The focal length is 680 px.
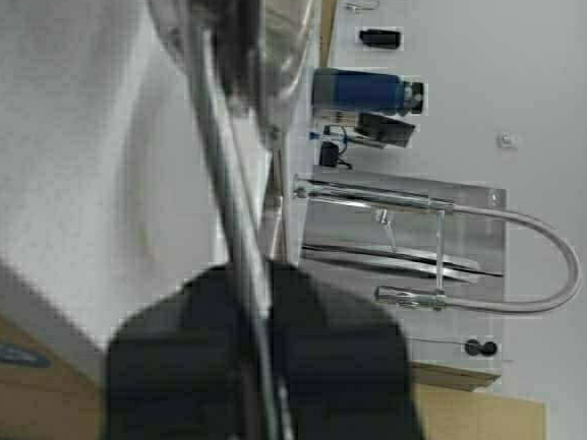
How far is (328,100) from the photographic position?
1522 millimetres

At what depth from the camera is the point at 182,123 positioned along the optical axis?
1.214 ft

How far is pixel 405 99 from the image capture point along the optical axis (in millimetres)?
1496

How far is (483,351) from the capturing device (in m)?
3.033

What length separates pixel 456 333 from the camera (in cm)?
309.0

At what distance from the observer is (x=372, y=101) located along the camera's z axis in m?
1.508
